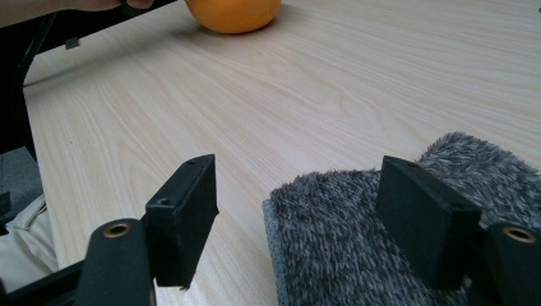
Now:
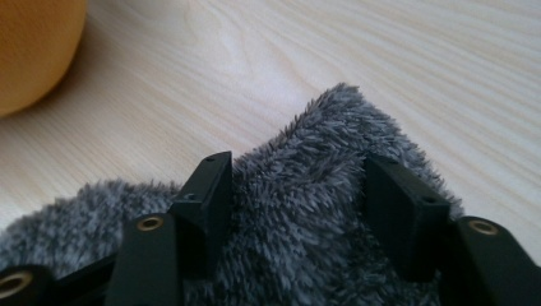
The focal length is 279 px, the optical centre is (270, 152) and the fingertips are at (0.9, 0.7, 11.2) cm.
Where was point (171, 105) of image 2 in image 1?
[335, 150]
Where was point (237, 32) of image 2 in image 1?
[376, 112]
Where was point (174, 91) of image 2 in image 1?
[336, 142]
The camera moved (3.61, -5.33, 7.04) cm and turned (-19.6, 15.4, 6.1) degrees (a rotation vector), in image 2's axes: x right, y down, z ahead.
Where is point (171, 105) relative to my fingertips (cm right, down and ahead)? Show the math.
Match in image 1: (335, 150)
Lens distortion: small
Without the rotation = (335, 150) rotated by (19.6, -15.4, -6.1) degrees = (254, 48)
Disparity in x = 254 − 171 = 83 px
Pixels from centre = 254 − 270 = -16 px
Depth = (focal length × move right − pixels from centre × move ahead) ÷ disparity = (279 × 3.61 − (-16) × 7.04) ÷ 83 = (1007.19 − (-112.64)) ÷ 83 = 1119.83 ÷ 83 = 13.5 cm
Right of the camera = (x − centre x) × depth ÷ focal length = (171 − 270) × 13.5 ÷ 279 = -4.8 cm
Down from the camera = (y − centre y) × depth ÷ focal length = (105 − 152) × 13.5 ÷ 279 = -2.3 cm
Offset = (right, down, depth) − fingertips = (-4.8, -2.3, 13.5) − (0.9, 0.7, 11.2) = (-5.7, -3.0, 2.3) cm
If I closed now, would that point be between the fingertips? no
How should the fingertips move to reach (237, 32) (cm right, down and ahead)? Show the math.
Match in image 1: (376, 112)
Lens distortion: small
Without the rotation = (376, 112) rotated by (19.6, -15.4, -6.1) degrees = (293, 3)
Disparity in x = 293 − 237 = 56 px
Pixels from centre = 293 − 270 = 23 px
Depth = (focal length × move right − pixels from centre × move ahead) ÷ disparity = (279 × 3.61 − 23 × 7.04) ÷ 56 = (1007.19 − 161.92) ÷ 56 = 845.27 ÷ 56 = 15.1 cm
Right of the camera = (x − centre x) × depth ÷ focal length = (237 − 270) × 15.1 ÷ 279 = -1.8 cm
Down from the camera = (y − centre y) × depth ÷ focal length = (32 − 152) × 15.1 ÷ 279 = -6.5 cm
Offset = (right, down, depth) − fingertips = (-1.8, -6.5, 15.1) − (0.9, 0.7, 11.2) = (-2.7, -7.2, 3.9) cm
If I closed now, would that point be between the fingertips? no
